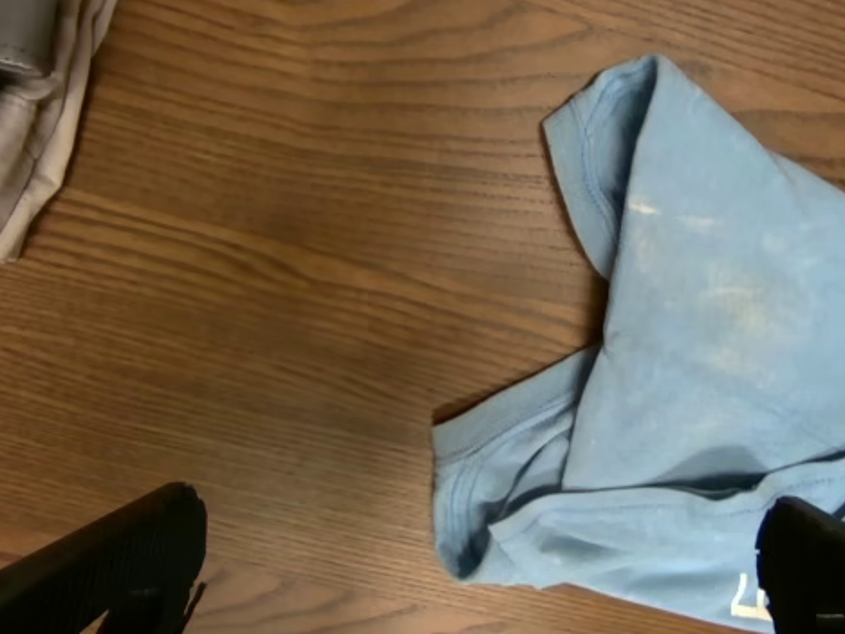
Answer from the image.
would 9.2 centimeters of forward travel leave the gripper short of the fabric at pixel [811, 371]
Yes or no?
Yes
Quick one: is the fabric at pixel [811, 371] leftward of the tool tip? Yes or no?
No
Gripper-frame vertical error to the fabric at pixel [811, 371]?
6.7 centimeters down
